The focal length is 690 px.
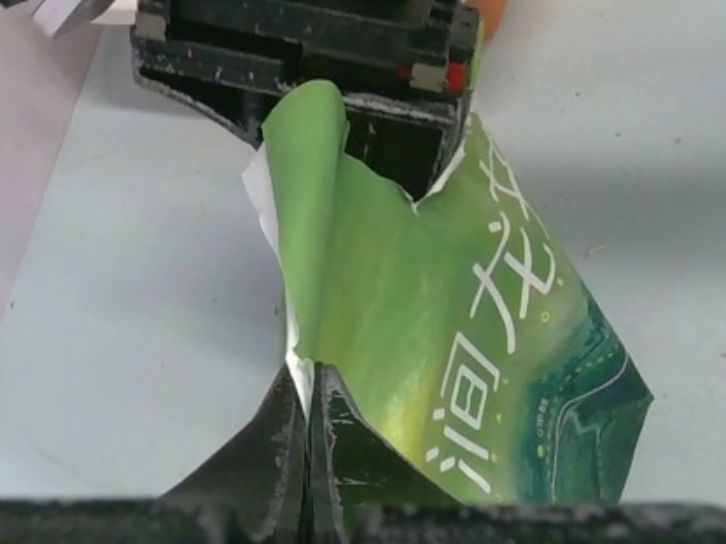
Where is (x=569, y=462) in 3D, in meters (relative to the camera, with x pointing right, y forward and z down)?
(0.080, 0.269, 0.074)

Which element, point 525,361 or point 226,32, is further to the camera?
point 525,361

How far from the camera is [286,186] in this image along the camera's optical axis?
15.8 centimetres

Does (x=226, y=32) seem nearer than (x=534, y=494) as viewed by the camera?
Yes

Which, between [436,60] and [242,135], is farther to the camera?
[242,135]

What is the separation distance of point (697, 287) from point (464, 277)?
21.9cm

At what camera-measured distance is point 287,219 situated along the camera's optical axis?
0.150 m

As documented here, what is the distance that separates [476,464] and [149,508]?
0.596ft

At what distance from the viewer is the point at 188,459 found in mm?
484

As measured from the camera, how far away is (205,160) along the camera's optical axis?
55.3 centimetres

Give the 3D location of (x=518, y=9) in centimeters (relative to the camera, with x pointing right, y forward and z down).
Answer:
(10.3, 46.4, -17.4)

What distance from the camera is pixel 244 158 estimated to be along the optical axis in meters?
0.535

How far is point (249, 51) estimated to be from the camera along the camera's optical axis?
215mm

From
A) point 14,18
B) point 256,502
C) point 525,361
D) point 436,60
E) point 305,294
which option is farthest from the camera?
point 14,18

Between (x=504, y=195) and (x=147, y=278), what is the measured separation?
0.378 m

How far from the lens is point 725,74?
0.397 metres

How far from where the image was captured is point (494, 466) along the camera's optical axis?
21.2 cm

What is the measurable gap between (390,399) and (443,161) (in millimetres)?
90

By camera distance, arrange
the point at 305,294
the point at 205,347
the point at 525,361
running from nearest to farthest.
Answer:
the point at 305,294 < the point at 525,361 < the point at 205,347

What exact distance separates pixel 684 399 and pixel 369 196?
0.834 feet

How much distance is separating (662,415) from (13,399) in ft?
1.677

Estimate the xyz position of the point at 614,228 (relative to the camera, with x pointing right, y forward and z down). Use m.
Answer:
(0.143, 0.400, -0.025)

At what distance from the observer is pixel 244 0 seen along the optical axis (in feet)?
0.668
